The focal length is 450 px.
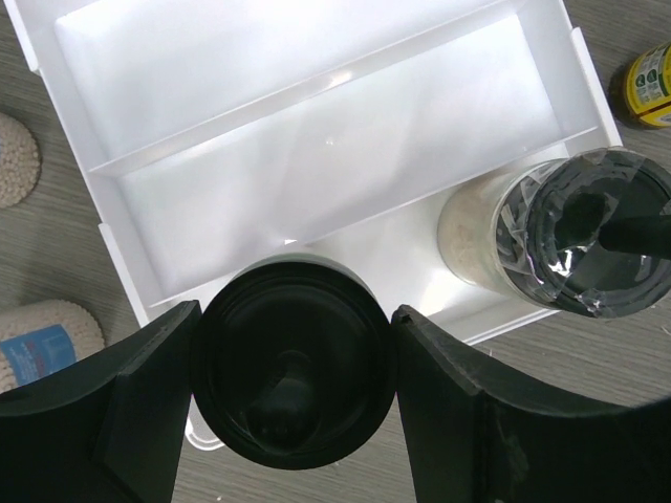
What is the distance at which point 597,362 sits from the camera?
290mm

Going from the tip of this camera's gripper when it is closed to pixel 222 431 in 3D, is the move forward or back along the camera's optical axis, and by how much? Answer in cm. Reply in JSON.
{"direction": "back", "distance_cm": 2.3}

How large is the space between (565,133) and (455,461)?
9.59 inches

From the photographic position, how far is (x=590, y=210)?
168 millimetres

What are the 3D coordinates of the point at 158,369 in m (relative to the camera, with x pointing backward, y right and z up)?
(-0.102, -0.041, -0.027)

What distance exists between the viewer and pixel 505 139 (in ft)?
0.91

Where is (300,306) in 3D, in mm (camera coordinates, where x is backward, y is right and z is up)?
(-125, -10, -15)

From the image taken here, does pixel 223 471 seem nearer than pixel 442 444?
No

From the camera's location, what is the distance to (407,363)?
0.12 m

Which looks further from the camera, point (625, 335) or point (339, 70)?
point (625, 335)

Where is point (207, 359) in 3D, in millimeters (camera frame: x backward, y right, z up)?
(-127, -37, -31)

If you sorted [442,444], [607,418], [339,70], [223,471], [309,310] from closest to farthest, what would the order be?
[607,418] < [442,444] < [309,310] < [339,70] < [223,471]

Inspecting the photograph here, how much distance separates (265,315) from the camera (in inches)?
4.94

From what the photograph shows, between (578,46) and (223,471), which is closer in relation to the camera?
(578,46)

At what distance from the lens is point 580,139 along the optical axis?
0.861ft

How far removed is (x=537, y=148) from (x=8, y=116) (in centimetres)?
31.2

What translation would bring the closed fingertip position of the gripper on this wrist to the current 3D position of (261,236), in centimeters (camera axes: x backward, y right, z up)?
(-12.2, -3.0, 2.9)

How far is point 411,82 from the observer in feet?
0.90

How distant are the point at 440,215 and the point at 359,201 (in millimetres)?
50

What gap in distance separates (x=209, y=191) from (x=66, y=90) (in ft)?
0.31

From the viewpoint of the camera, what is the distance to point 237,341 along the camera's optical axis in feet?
0.41

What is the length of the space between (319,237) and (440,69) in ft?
0.40

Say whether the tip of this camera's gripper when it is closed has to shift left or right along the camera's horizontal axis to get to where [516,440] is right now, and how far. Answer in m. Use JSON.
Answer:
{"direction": "right", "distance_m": 0.038}

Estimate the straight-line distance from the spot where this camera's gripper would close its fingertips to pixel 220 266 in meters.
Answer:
0.13

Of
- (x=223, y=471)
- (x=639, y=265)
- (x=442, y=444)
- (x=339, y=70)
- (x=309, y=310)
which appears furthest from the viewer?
(x=223, y=471)

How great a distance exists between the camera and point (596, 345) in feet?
0.95

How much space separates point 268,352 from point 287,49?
205 mm
